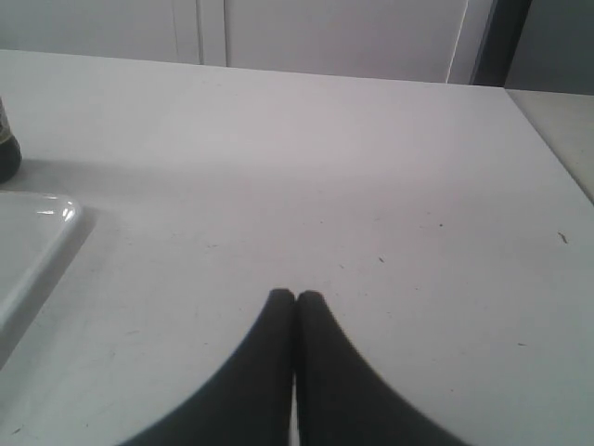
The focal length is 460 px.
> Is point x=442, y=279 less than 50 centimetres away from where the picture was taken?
Yes.
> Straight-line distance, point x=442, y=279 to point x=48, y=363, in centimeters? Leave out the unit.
28
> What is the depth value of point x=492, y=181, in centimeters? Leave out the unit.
48
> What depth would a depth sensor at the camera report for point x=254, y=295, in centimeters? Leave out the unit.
34
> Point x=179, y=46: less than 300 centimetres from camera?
Yes.
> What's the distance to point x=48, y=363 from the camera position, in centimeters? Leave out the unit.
28
